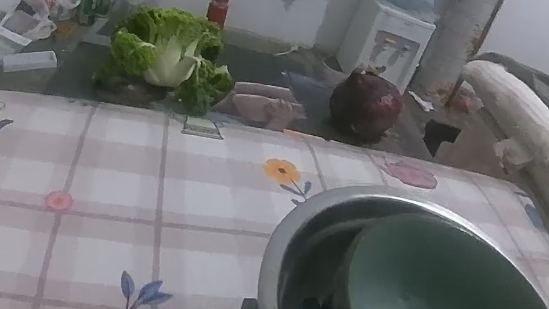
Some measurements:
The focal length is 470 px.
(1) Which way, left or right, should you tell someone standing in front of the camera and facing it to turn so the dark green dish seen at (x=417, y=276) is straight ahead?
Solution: left
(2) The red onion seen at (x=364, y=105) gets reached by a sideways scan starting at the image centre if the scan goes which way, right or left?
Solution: right
